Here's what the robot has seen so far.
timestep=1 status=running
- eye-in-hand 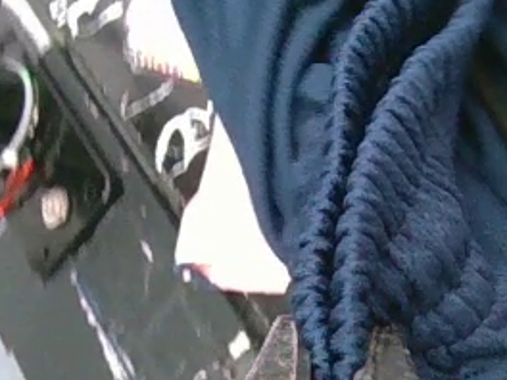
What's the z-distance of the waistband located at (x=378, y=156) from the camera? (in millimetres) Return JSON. {"result_mm": 145}
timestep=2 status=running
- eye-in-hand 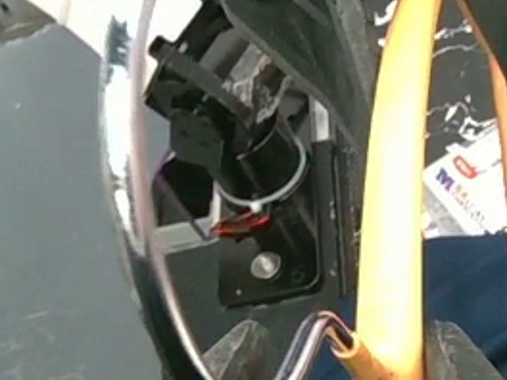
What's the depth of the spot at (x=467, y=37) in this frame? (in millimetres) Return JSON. {"result_mm": 614}
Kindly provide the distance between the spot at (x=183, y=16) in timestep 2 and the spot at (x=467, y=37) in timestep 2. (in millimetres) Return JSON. {"result_mm": 237}
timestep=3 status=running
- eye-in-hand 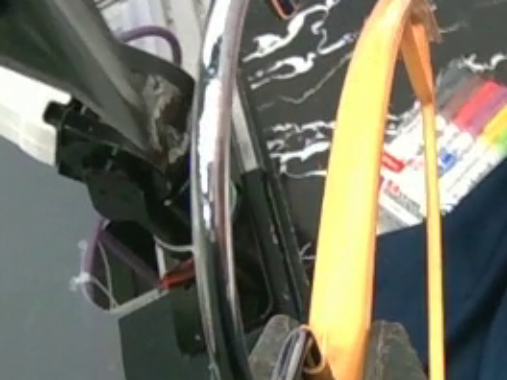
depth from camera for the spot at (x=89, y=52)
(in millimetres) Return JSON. {"result_mm": 172}
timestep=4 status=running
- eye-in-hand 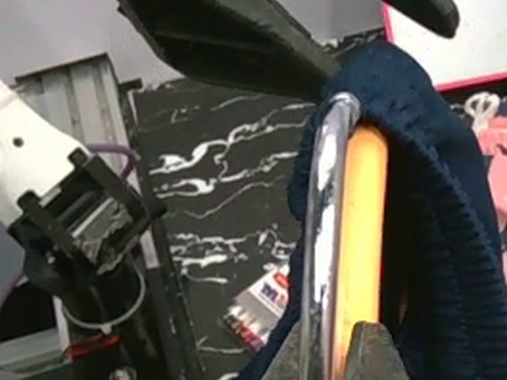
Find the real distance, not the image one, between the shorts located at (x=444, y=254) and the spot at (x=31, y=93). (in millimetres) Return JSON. {"result_mm": 764}
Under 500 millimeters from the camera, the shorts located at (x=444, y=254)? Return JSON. {"result": true}
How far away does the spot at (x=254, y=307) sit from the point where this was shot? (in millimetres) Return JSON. {"result_mm": 665}
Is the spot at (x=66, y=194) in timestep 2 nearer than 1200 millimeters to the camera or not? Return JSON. {"result": true}
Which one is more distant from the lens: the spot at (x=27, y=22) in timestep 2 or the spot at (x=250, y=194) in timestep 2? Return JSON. {"result": "spot at (x=27, y=22) in timestep 2"}
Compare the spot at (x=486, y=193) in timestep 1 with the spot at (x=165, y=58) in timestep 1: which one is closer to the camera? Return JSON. {"result": "spot at (x=486, y=193) in timestep 1"}
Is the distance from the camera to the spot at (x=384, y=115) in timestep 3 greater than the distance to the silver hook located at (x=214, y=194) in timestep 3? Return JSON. {"result": true}
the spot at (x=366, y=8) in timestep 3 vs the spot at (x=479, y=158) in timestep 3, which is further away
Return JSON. {"result": "spot at (x=366, y=8) in timestep 3"}
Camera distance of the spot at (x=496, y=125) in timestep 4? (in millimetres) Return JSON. {"result_mm": 747}
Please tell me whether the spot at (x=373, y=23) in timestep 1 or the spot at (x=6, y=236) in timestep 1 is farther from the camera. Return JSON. {"result": "spot at (x=6, y=236) in timestep 1"}
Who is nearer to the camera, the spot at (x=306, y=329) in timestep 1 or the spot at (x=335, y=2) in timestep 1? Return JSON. {"result": "spot at (x=306, y=329) in timestep 1"}
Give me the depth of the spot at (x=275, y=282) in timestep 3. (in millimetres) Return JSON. {"result_mm": 533}
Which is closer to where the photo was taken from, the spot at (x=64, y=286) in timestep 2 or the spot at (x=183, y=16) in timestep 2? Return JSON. {"result": "spot at (x=183, y=16) in timestep 2"}
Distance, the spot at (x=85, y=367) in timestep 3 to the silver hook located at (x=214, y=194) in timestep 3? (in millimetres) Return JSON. {"result_mm": 507}
